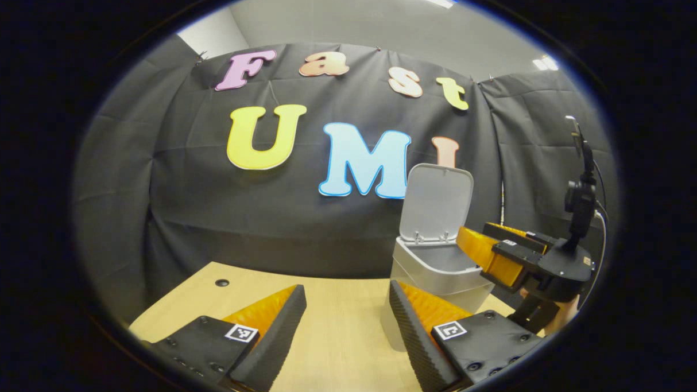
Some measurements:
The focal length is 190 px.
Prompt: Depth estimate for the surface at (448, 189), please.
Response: ~43.7 cm.

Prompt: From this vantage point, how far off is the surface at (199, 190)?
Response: ~59.6 cm.

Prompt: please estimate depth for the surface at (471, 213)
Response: ~78.5 cm.

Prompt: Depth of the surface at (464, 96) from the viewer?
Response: ~77.0 cm.

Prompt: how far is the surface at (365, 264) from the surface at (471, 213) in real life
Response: ~60.7 cm.

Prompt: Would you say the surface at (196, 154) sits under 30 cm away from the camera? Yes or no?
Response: No.

